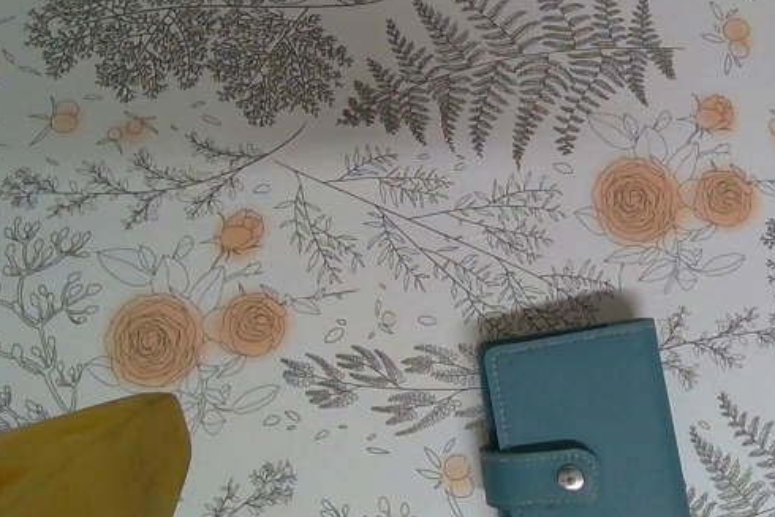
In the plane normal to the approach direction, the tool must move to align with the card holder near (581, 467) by 4 cm to the right and 12 cm down.
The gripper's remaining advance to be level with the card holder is 10 cm.
